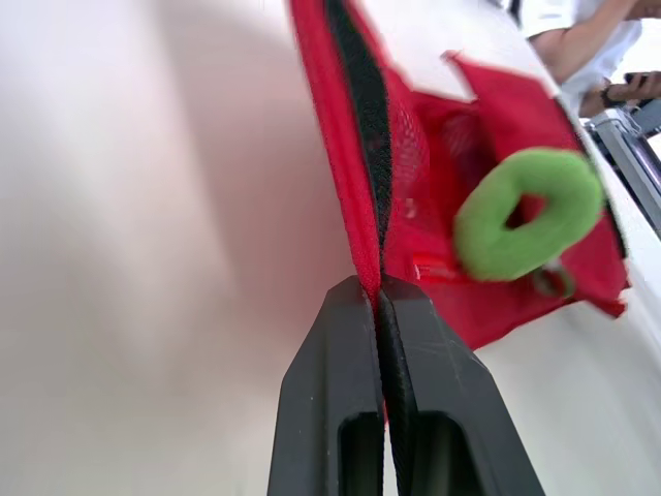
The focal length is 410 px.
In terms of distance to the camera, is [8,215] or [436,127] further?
[436,127]

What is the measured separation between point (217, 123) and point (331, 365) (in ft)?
0.394

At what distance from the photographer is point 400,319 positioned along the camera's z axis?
0.236ft

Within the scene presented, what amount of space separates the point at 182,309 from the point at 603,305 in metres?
0.229

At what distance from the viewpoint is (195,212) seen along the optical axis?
0.131 metres

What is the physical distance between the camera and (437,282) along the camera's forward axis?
0.179 meters

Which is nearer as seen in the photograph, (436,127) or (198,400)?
(198,400)

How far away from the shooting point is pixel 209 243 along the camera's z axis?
0.130 meters

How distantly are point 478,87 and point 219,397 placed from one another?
0.657 feet

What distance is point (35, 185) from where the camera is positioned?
103mm

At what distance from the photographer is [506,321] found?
20.7 cm

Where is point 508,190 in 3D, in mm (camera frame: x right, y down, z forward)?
(78, -27, 176)

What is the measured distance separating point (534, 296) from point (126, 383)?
200 mm

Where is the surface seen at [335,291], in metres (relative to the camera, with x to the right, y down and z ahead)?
(0.001, 0.008, 0.082)

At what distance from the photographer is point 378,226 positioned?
9.4 centimetres

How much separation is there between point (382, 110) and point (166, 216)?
72 millimetres

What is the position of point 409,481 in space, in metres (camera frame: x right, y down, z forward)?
(0.013, 0.037, 0.065)

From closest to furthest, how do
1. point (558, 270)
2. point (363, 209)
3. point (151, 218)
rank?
point (363, 209), point (151, 218), point (558, 270)

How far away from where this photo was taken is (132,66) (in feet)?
0.459

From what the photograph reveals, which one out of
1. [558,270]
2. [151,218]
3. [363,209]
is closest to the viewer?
[363,209]

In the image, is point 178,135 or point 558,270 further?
point 558,270

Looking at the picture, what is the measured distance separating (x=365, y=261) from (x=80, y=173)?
0.281 ft

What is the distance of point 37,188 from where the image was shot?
4.07 inches
